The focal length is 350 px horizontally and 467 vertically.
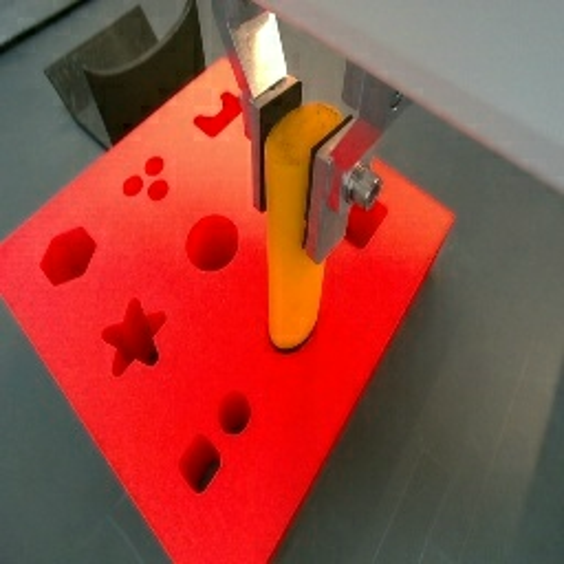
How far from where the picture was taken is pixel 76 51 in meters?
0.344

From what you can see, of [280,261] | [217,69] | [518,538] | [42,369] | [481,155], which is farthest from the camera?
[481,155]

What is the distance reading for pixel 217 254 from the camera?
257 mm

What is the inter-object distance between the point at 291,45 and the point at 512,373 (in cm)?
34.3

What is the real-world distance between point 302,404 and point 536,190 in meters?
0.279

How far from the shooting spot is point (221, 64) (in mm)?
308

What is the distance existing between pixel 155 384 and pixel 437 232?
0.191m

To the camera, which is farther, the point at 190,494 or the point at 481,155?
the point at 481,155

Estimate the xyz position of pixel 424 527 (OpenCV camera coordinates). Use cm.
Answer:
(8.8, 10.8, 20.2)

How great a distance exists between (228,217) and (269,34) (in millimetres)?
121

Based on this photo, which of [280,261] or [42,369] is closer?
[280,261]

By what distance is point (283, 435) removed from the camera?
0.580ft

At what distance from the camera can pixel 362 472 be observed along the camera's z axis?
215 millimetres

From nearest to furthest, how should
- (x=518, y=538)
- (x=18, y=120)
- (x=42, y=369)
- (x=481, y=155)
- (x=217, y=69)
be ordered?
(x=518, y=538), (x=42, y=369), (x=217, y=69), (x=481, y=155), (x=18, y=120)

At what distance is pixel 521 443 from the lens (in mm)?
221

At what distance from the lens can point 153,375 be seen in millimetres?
190

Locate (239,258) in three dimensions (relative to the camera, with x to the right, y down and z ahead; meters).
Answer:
(-0.023, -0.012, 0.222)

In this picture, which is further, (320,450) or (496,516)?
(496,516)

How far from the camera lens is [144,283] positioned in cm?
21.5

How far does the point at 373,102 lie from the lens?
98mm

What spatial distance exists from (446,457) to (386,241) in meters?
0.110

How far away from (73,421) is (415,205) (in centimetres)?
25.7

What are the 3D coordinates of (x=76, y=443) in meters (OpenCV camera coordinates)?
(-0.130, 0.078, 0.223)
